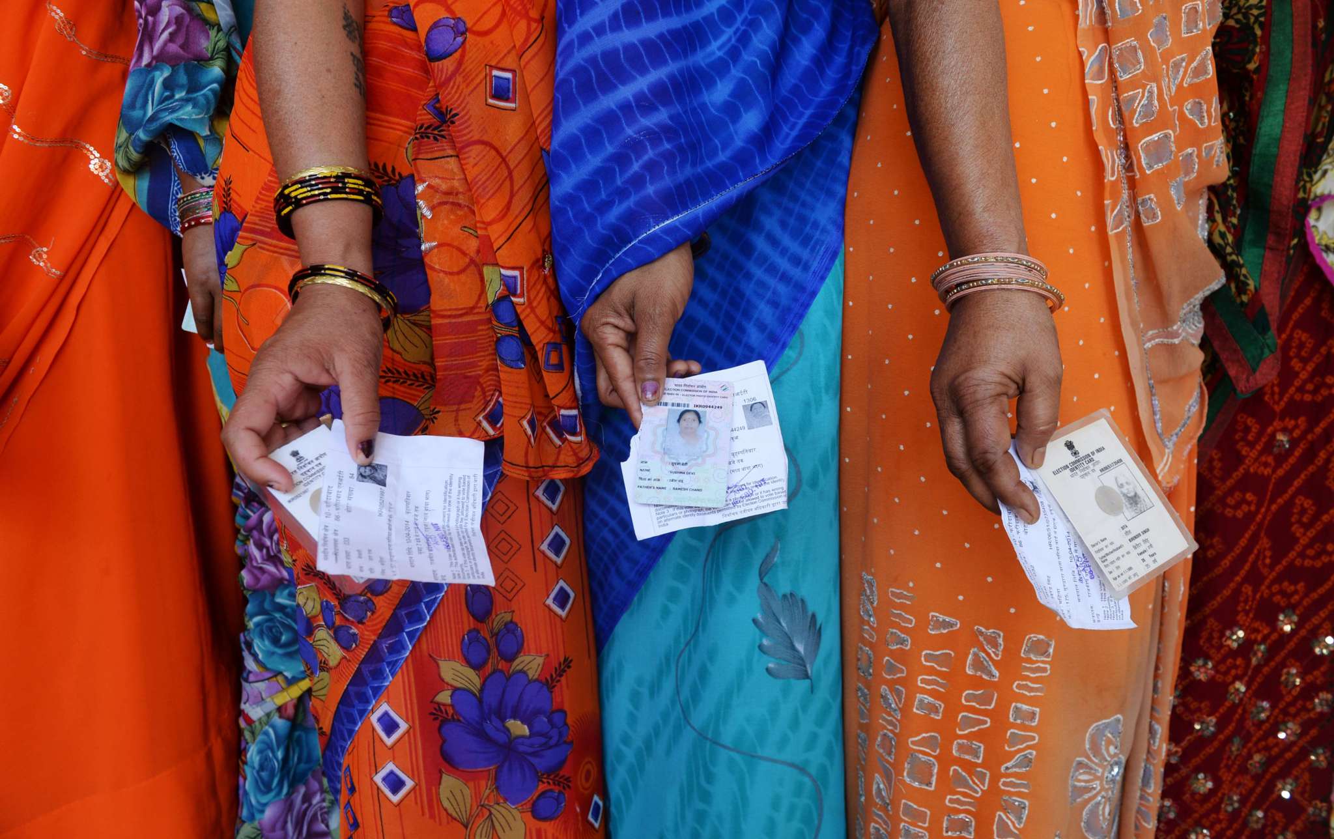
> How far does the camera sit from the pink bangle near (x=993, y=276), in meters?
0.501 m
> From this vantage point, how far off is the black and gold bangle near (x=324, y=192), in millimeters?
533 mm
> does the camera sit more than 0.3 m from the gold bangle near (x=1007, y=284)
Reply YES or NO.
YES
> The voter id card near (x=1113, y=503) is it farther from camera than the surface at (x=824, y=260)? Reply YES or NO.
NO
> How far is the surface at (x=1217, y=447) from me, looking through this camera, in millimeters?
698 mm
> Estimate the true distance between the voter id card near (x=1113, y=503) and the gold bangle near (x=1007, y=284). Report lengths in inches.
5.2 in
